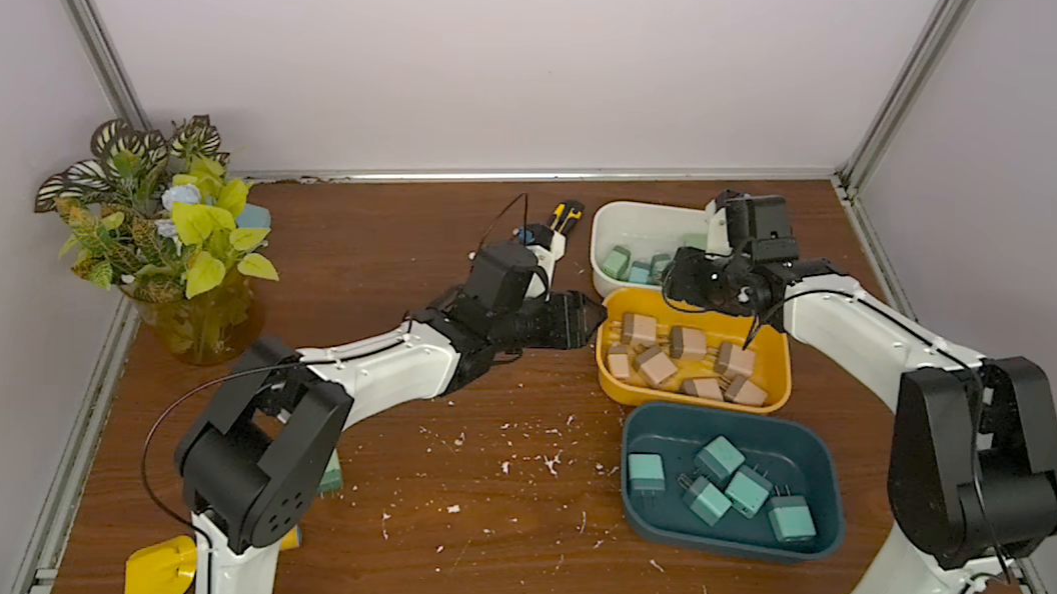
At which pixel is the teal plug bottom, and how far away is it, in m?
(709, 503), 0.837 m
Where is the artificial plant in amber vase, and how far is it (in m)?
(174, 234), 0.821 m
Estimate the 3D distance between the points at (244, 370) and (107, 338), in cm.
67.6
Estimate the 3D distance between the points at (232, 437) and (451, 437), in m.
0.45
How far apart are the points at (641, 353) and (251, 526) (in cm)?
62.0
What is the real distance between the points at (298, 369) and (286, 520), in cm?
10.9
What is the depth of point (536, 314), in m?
0.82
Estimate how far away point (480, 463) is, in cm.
91.6
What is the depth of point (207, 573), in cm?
57.3
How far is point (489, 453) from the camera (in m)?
0.93
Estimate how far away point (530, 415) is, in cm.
95.9
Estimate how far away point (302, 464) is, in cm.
50.4
